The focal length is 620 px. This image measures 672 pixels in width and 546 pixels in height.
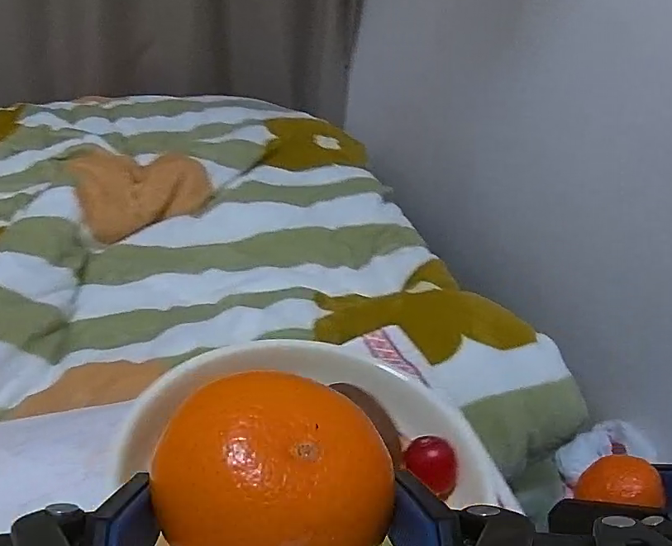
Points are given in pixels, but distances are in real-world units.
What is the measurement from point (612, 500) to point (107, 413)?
0.957 ft

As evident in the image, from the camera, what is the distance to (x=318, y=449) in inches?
4.83

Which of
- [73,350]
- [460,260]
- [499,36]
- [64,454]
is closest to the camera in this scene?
[64,454]

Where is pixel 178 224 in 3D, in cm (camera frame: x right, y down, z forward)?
(-22.0, -7.1, 85.5)

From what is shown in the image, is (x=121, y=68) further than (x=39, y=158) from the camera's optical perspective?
Yes

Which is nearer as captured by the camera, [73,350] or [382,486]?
[382,486]

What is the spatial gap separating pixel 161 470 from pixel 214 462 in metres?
0.015

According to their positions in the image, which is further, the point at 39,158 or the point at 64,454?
the point at 39,158

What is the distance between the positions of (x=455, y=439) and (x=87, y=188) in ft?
2.145

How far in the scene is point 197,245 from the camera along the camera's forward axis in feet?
2.698

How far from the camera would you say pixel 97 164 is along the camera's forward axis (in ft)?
2.831

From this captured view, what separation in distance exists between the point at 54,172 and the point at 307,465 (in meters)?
0.868

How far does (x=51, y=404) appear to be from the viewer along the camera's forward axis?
0.522 m

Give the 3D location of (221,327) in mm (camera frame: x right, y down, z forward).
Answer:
(-119, 57, 640)

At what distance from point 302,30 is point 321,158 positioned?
0.490 meters

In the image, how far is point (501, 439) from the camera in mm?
551

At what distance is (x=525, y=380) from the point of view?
57.3cm

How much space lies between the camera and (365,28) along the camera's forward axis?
1.258m

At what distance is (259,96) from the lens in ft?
4.860

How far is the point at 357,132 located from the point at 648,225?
77.9 cm

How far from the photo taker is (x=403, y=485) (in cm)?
13.4

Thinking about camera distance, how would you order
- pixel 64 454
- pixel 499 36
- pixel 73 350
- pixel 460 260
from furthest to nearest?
pixel 460 260, pixel 499 36, pixel 73 350, pixel 64 454

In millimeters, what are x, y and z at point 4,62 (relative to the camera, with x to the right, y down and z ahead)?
(-712, -489, 1171)
